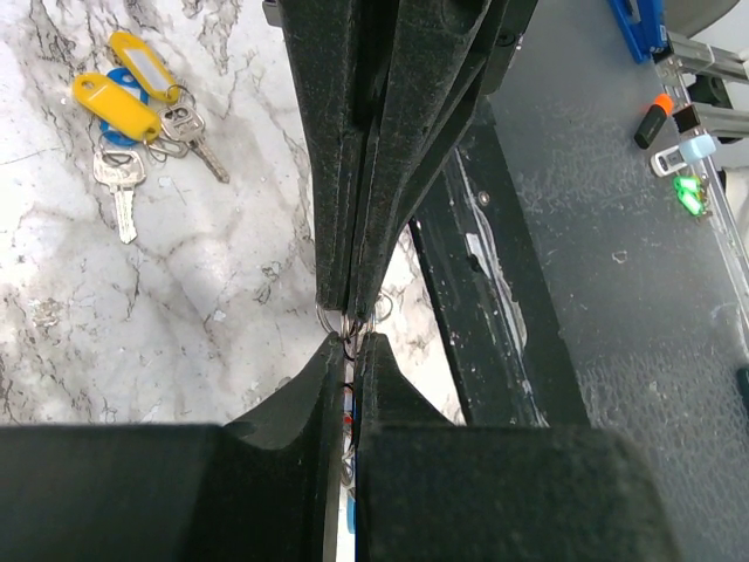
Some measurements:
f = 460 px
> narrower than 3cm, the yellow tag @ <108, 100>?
yes
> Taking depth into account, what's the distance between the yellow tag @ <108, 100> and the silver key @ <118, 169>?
Best guess: 3.8cm.
